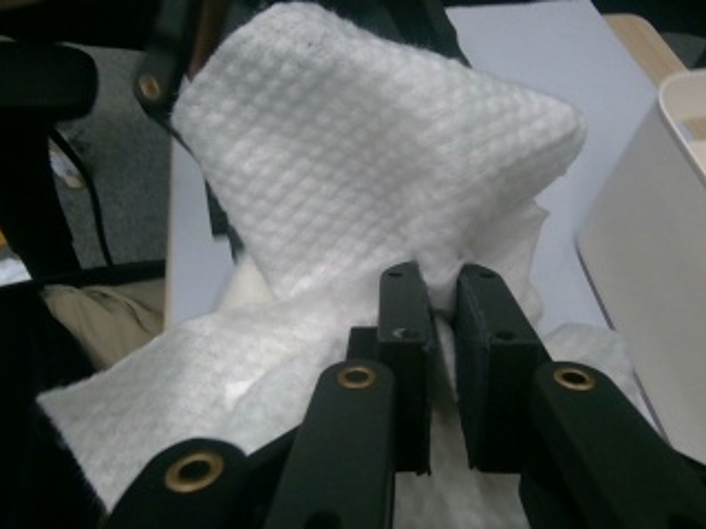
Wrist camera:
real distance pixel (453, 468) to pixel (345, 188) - 63 millimetres
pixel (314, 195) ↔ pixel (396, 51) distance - 36 millimetres
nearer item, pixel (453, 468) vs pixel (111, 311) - pixel (453, 468)
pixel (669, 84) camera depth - 276 millimetres
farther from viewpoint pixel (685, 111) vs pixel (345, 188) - pixel (685, 111)
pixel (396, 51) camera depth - 94 millimetres
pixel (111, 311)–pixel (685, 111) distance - 485 millimetres
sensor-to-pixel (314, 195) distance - 111 millimetres
